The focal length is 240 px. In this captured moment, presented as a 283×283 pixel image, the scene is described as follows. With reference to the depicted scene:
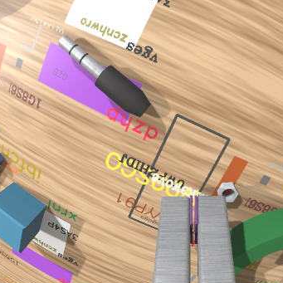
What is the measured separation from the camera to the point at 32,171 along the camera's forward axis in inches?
5.71

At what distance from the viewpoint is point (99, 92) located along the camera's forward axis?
0.395 feet

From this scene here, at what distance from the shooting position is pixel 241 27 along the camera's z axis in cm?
9.7

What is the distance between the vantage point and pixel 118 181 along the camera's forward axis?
0.134 meters

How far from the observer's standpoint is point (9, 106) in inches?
5.32

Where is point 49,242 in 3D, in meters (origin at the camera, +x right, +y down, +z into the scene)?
(-0.072, 0.076, 0.163)

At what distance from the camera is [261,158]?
0.114 m

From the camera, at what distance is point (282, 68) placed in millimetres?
98

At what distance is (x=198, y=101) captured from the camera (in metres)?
0.112

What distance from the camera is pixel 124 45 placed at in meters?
0.111
